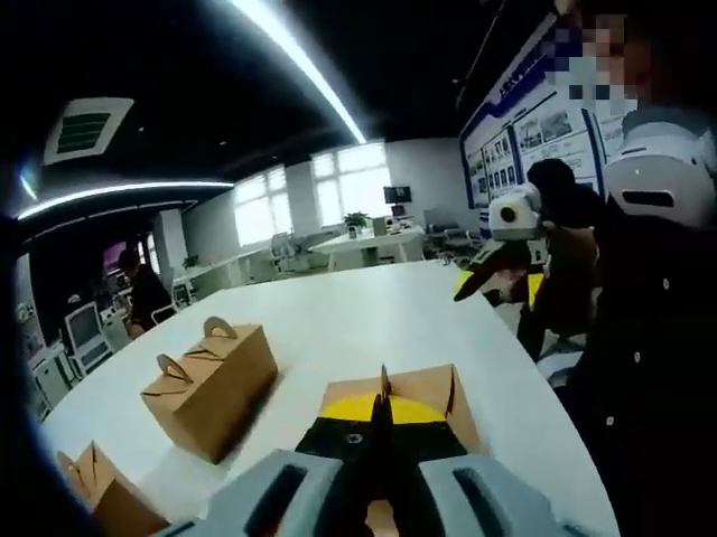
Q: Which of these is closer to the viewer: pixel (336, 245) or pixel (313, 209)? Answer in JSON.
A: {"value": "pixel (336, 245)"}
Q: Which of these is closer to the viewer: pixel (500, 271) or pixel (343, 446)? Answer in JSON.
A: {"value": "pixel (343, 446)"}
Q: Which of these is closer to the viewer: pixel (278, 424) or pixel (292, 133)? Answer in JSON.
A: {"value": "pixel (278, 424)"}
Q: distance pixel (226, 242) and pixel (500, 271)
Give it in metres. Answer in JSON.
A: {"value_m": 5.92}
Q: So how far is pixel (292, 133) from pixel (313, 209)? Give it in metres. Answer in JSON.
A: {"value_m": 1.72}
Q: What's the distance from my viewpoint to pixel (226, 242)? Give it in metres. Answer in JSON.
A: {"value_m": 4.77}
Q: Find the real distance, not the image one, between pixel (336, 245) and pixel (278, 424). Give it in metres. Answer in JSON.
A: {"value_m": 2.13}
